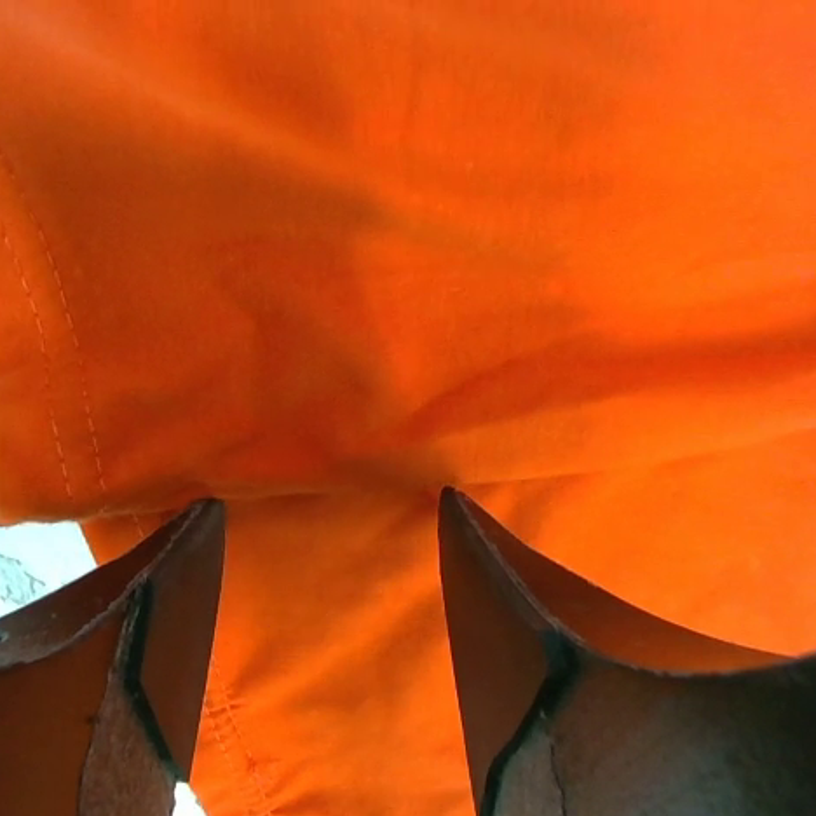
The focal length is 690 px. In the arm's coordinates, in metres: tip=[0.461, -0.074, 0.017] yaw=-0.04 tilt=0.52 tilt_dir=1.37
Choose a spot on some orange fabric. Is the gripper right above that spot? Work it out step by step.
Orange fabric: at (328, 260)
Where the gripper would land: (326, 500)
Offset right in the picture ≈ 0.001 m
Offset up in the picture ≈ 0.052 m
Picture right, in the arm's axes = (cos(yaw), sin(yaw)) = (cos(-0.04), sin(-0.04)) = (0.999, -0.040)
Picture up, in the arm's axes = (-sin(yaw), cos(yaw)) = (0.040, 0.999)
Move = offset right · picture right + offset up · picture up = 0.001 · (0.999, -0.040) + 0.052 · (0.040, 0.999) = (0.003, 0.052) m
Target = tip + move = (0.461, -0.074) + (0.003, 0.052) = (0.464, -0.022) m
Distance to move = √(0.003² + 0.052²) = 0.052 m
Lined up (within 0.02 m)? 0.052 ≥ 0.02, so no
